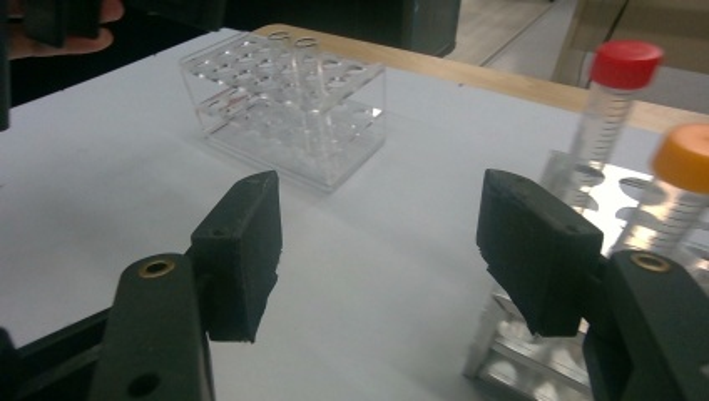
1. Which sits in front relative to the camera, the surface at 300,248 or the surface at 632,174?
surface at 632,174
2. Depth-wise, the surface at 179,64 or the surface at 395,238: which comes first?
surface at 395,238
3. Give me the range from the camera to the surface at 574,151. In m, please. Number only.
0.164
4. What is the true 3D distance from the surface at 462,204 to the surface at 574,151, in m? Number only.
0.108
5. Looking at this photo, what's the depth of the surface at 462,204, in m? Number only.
0.266
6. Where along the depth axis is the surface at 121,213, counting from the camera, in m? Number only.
0.275
